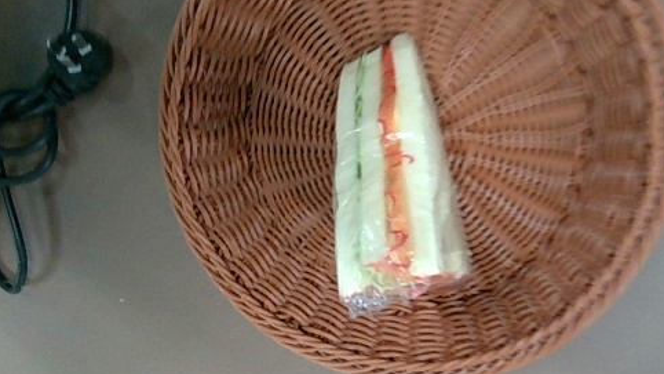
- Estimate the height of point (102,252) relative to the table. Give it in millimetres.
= 0
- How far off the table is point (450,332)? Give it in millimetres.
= 33
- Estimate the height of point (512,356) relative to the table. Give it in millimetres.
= 54
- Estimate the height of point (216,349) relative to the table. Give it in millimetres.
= 0
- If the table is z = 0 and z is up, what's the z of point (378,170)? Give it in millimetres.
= 90
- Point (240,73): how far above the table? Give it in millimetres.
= 15
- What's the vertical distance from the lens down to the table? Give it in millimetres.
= 349
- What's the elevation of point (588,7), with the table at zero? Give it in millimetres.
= 33
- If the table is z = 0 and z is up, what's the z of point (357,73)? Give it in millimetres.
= 34
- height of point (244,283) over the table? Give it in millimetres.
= 45
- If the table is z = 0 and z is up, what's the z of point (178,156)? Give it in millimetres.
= 52
